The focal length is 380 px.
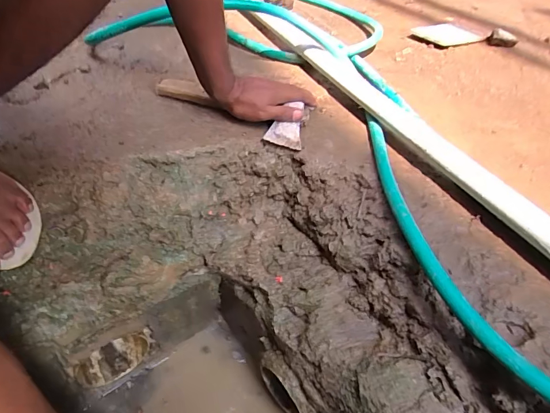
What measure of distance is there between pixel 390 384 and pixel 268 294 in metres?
0.183

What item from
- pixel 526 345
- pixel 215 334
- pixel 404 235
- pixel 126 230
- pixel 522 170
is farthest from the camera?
pixel 215 334

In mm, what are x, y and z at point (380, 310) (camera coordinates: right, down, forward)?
(127, 126, 475)

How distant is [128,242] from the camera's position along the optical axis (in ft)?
1.710

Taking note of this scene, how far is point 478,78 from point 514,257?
451 mm

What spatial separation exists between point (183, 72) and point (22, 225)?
0.433 m

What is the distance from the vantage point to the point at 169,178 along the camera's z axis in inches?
21.39

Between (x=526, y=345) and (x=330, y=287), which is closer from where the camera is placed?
(x=526, y=345)

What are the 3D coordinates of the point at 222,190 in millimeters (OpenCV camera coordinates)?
(-81, -23, 576)

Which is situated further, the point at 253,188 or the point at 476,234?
the point at 253,188

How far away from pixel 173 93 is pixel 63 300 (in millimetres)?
378

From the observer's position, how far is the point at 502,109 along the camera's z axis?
688mm

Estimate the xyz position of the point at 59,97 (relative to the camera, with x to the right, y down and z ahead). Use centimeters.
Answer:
(-37.3, -18.8, 64.0)

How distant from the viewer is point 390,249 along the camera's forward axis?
1.569 feet

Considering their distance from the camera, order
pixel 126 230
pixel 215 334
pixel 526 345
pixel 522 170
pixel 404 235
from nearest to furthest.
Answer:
pixel 526 345 < pixel 404 235 < pixel 126 230 < pixel 522 170 < pixel 215 334

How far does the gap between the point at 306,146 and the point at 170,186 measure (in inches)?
8.35

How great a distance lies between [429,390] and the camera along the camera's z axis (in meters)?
0.408

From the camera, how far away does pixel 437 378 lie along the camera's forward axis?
0.409 metres

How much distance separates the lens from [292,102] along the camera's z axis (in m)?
0.636

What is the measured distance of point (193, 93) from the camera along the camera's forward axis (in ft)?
2.112

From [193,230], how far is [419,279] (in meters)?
0.301

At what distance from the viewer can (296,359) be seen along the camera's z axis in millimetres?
487

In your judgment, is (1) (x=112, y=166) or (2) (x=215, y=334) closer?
(1) (x=112, y=166)
